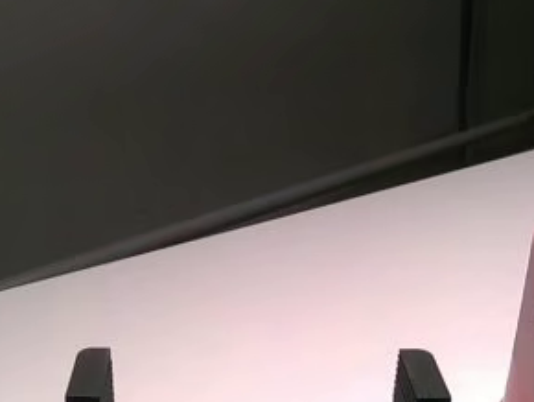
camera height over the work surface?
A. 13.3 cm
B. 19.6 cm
B.
